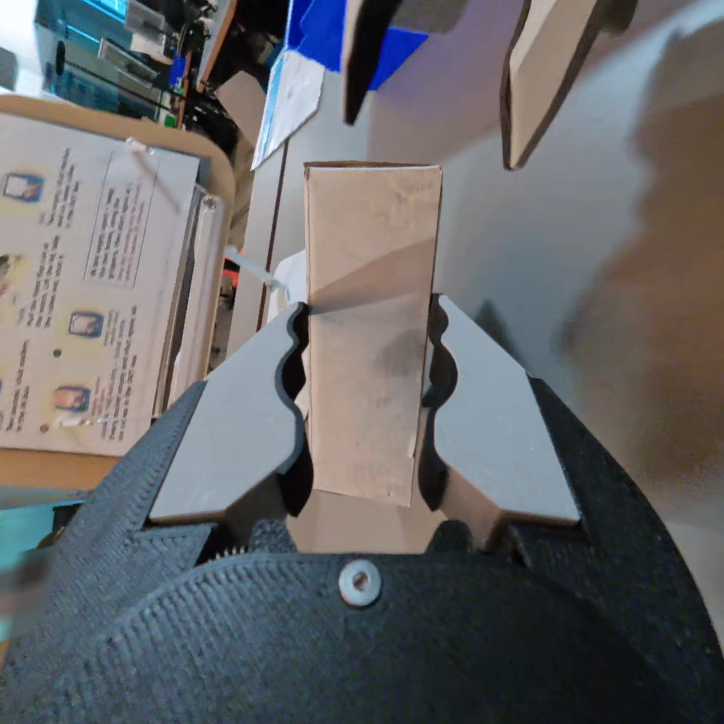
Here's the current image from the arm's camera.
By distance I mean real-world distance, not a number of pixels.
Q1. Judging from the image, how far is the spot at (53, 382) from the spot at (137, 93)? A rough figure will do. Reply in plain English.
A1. The distance separating the spot at (53, 382) and the spot at (137, 93) is roughly 5.94 m.

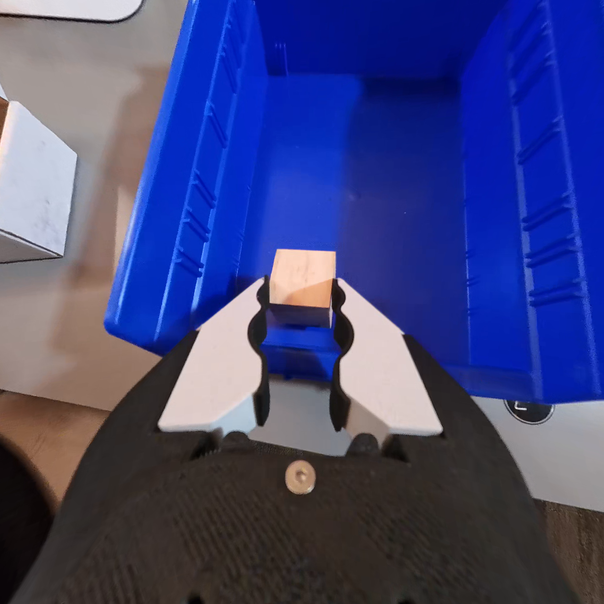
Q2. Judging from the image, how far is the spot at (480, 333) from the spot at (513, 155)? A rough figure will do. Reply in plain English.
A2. The distance separating the spot at (480, 333) and the spot at (513, 155) is roughly 0.12 m.

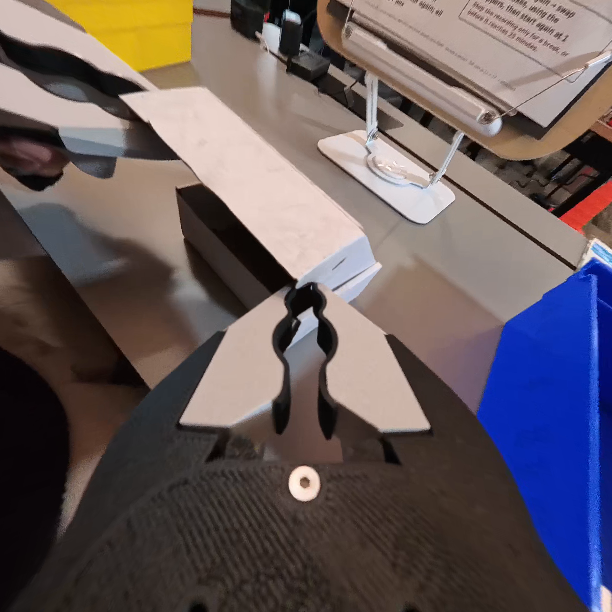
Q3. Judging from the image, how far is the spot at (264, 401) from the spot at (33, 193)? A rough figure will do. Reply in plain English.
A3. The distance separating the spot at (264, 401) and the spot at (33, 193) is roughly 0.31 m.

